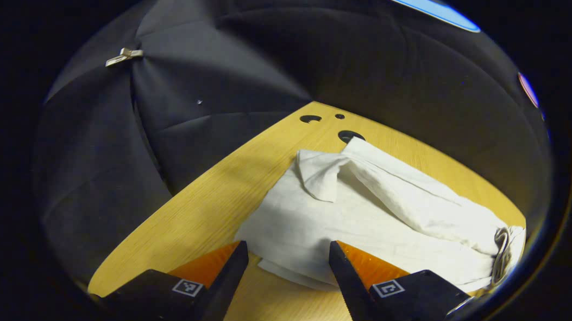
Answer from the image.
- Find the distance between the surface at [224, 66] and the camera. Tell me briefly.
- The surface at [224, 66] lies at roughly 370 millimetres from the camera.
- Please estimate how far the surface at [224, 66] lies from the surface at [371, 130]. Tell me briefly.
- The surface at [371, 130] lies at a distance from the surface at [224, 66] of about 408 millimetres.
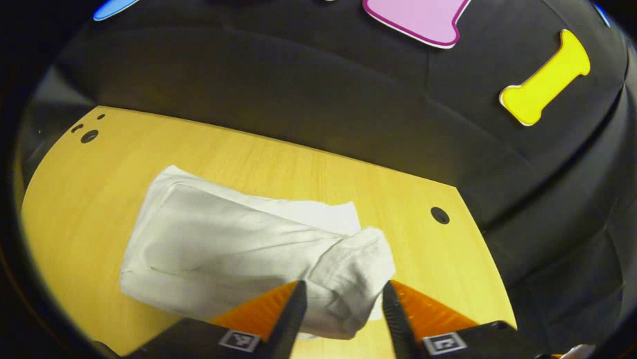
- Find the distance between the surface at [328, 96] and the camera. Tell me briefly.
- The surface at [328, 96] lies at roughly 355 millimetres from the camera.
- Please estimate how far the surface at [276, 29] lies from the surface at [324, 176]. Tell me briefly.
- The surface at [324, 176] lies at a distance from the surface at [276, 29] of about 328 millimetres.
